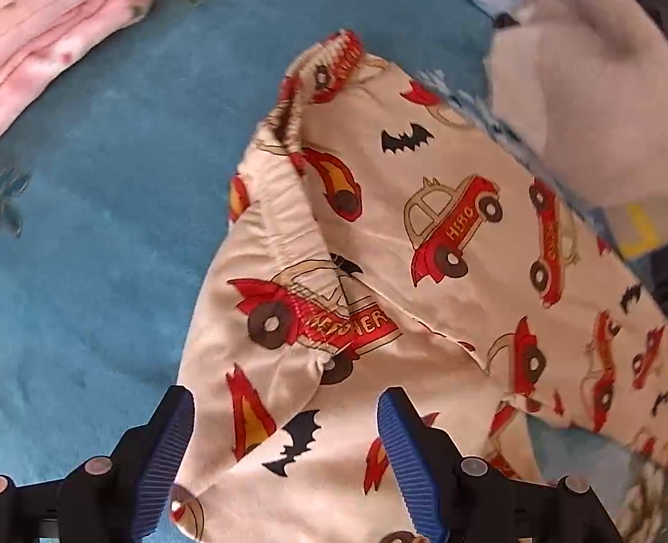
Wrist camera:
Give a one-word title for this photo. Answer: Laundry
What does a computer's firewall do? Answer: It monitors network traffic and blocks connections that its rules don't allow.
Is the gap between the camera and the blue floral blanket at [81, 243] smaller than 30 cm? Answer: yes
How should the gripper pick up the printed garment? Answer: Pinch a raised fold of the fabric gently between the fingers and lift slowly so it doesn't snag.
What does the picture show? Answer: A two-fingered gripper is over a cream garment printed with red cars, flames and black bats, lying on a blue cloth with other fabric items around it.
